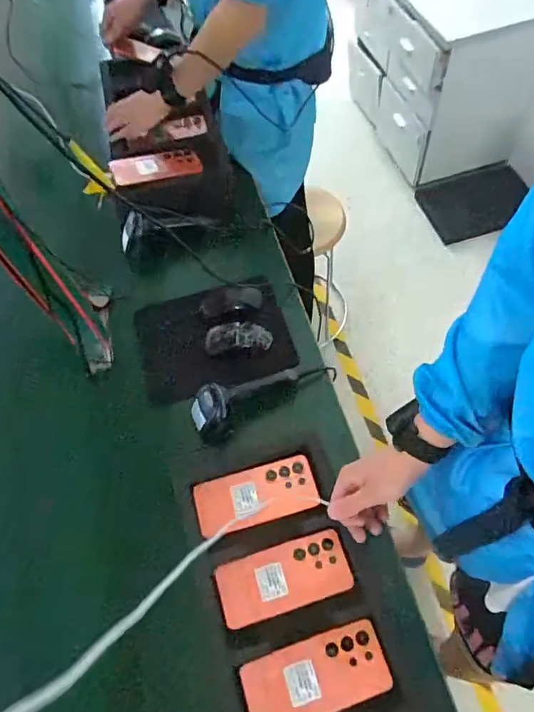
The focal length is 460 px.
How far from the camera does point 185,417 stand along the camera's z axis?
71.8cm

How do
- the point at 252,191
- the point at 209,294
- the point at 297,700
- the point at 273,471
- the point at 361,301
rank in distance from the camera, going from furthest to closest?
the point at 361,301, the point at 252,191, the point at 209,294, the point at 273,471, the point at 297,700

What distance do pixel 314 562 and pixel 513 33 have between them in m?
1.802

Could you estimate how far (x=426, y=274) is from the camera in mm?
1889

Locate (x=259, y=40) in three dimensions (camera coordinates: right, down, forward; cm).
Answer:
(-1.5, -59.9, 89.2)

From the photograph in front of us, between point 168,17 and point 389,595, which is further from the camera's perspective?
point 168,17

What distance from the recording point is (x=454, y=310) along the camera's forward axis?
71.68 inches

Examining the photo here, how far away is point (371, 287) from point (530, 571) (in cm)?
148.4

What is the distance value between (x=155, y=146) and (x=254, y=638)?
0.966m

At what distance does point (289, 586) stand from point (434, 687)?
0.206 meters

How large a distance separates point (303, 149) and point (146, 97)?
14.71 inches

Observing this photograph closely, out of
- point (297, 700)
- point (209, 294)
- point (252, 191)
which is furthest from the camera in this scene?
point (252, 191)

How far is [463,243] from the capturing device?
192.8 cm

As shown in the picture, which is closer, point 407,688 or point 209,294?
point 407,688

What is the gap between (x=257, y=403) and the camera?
0.733m

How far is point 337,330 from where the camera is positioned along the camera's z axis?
176.7 cm

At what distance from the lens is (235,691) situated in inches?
21.54

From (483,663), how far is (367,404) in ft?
3.257

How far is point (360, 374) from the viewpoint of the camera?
5.549 ft

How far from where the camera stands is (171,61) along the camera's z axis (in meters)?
0.908

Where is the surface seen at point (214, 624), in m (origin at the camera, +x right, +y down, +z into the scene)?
(-0.067, 0.342, 0.580)

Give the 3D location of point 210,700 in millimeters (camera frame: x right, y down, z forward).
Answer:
(-67, 409, 539)

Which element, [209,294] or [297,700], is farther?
[209,294]
